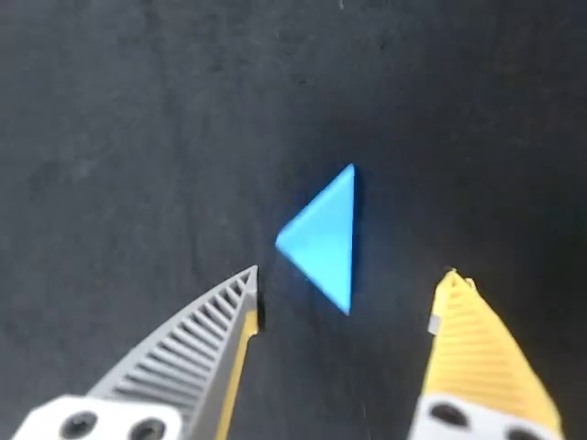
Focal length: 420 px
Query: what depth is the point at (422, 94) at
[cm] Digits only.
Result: 12.8
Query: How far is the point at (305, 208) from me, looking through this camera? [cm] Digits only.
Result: 14.0
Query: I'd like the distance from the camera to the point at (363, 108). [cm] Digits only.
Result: 13.0
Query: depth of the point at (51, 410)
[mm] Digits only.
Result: 72
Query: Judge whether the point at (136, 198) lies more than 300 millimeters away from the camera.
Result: No
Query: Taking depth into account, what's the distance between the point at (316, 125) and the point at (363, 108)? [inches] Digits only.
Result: 0.6
